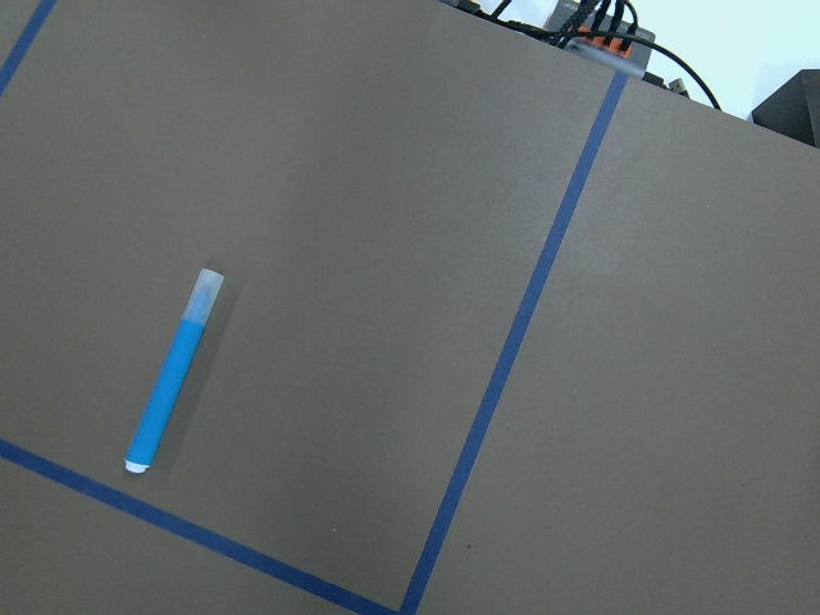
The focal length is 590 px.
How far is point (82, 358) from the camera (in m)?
0.38
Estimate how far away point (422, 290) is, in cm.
39.8
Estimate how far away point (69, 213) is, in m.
0.40
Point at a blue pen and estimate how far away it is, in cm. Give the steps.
Position in the image: (146, 441)
Opposite edges: (134, 471), (214, 272)
Size in the image = √((214 − 134)² + (471 − 272)²) = 214 px
Physical size ≈ 13.3 cm
Distance from the camera = focal length × physical size ÷ size in the image = 590 × 13.3 ÷ 214 = 36.7 cm
